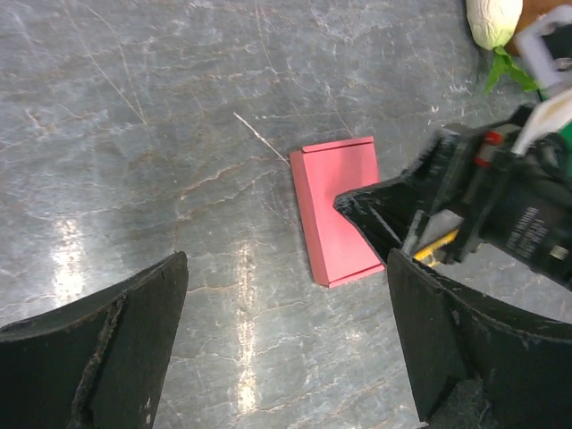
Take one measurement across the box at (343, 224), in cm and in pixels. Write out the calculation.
Actual size ~ 12.9 cm
Edge pixels: (330, 142), (353, 279)
Apparent size = sqrt((353 - 330)**2 + (279 - 142)**2) = 139 px
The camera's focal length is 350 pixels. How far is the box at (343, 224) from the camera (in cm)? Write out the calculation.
Depth = focal length * actual size / apparent size = 350 * 12.9 / 139 = 32.5 cm
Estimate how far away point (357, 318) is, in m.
0.362
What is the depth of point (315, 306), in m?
0.341
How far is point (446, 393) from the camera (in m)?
0.093
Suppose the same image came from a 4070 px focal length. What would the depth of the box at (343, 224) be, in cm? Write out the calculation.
Depth = focal length * actual size / apparent size = 4070 * 12.9 / 139 = 377.7 cm
